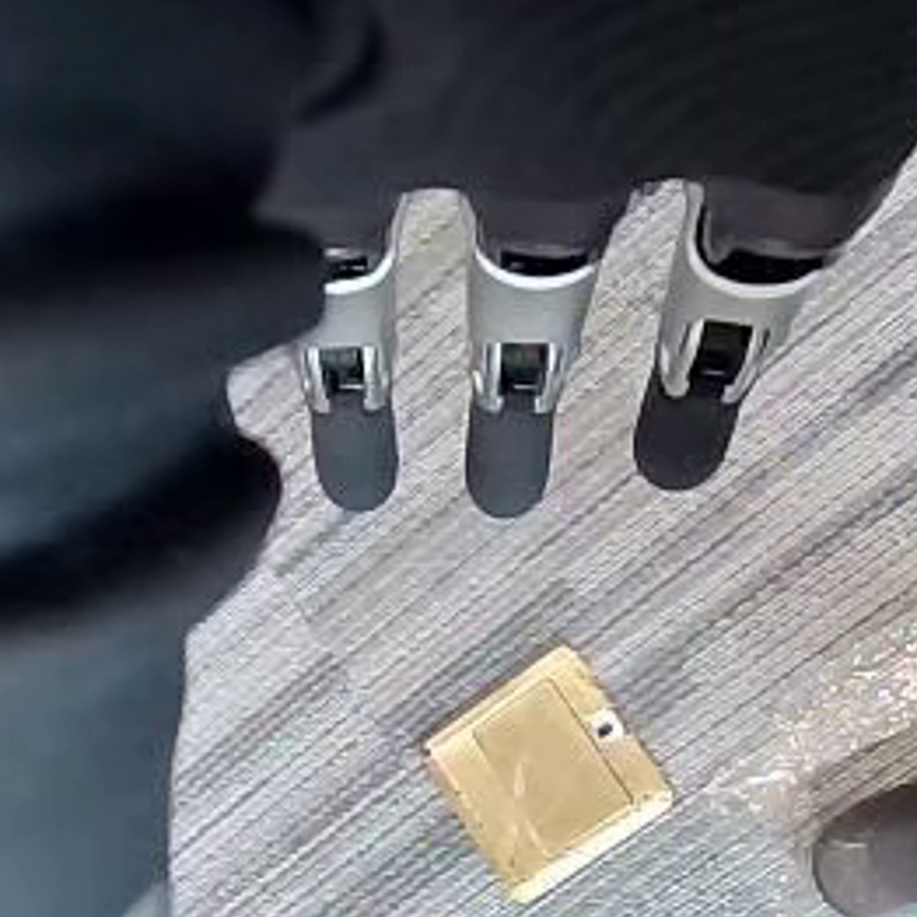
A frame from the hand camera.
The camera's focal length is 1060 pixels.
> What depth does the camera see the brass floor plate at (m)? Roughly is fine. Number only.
0.62
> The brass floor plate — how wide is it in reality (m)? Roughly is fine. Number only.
0.11
